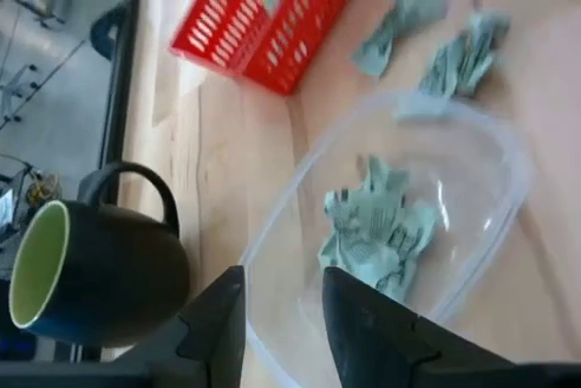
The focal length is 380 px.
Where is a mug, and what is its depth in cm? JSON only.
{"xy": [100, 267], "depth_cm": 23.6}
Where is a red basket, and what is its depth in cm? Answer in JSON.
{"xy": [227, 28], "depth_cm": 33.3}
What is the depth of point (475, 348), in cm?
6.3
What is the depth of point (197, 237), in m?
0.317
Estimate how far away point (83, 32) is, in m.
3.224
